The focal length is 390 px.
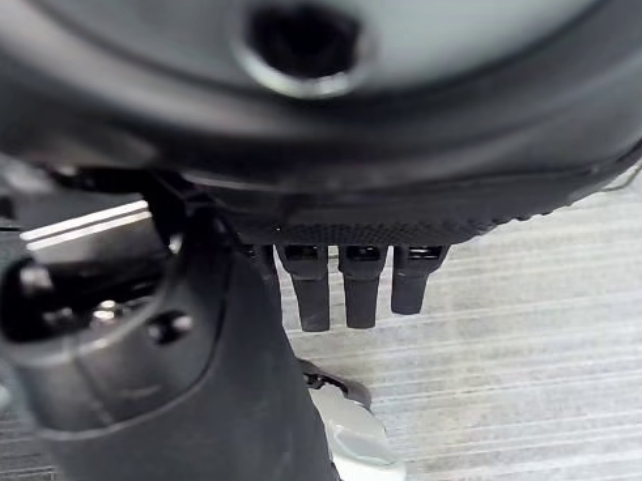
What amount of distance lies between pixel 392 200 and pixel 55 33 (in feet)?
0.168

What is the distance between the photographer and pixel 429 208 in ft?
0.250

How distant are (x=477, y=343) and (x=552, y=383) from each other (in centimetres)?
13.2

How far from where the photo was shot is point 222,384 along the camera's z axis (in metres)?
0.063

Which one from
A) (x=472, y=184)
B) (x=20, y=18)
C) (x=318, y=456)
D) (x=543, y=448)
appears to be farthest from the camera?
(x=543, y=448)

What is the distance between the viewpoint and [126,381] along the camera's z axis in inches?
2.14

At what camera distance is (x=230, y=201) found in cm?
7.2

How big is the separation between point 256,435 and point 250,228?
4.3 cm

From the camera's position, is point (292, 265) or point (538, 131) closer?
point (538, 131)

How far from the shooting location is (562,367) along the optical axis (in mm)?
582

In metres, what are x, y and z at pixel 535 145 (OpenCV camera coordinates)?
(0.034, -0.015, 0.062)

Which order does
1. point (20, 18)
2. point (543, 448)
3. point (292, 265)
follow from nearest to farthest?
point (20, 18), point (292, 265), point (543, 448)

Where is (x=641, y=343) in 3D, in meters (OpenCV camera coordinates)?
(0.513, 0.163, 0.578)

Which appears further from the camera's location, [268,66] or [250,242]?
[250,242]

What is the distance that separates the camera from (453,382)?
0.595 meters

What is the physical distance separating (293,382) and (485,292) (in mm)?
603

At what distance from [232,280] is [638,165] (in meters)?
0.807

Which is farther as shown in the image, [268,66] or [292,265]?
[292,265]

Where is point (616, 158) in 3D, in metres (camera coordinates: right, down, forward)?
(0.055, -0.015, 0.071)

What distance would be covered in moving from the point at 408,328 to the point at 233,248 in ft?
1.914

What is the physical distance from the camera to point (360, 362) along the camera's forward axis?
61.8cm

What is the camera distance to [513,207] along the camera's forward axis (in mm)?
75

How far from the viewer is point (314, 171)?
62 mm
